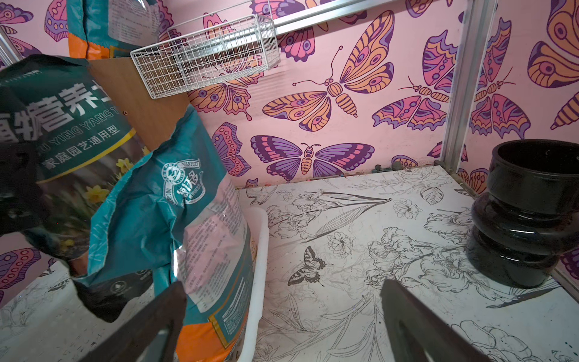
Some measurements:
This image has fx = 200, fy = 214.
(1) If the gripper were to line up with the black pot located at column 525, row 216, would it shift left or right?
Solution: Right.
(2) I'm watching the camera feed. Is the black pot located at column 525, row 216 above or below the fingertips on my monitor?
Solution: Above.
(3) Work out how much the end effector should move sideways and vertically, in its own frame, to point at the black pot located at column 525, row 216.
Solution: 0.308m to the right and 0.070m down.
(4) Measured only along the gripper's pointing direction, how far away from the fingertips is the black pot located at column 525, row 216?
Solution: Approx. 0.152m.
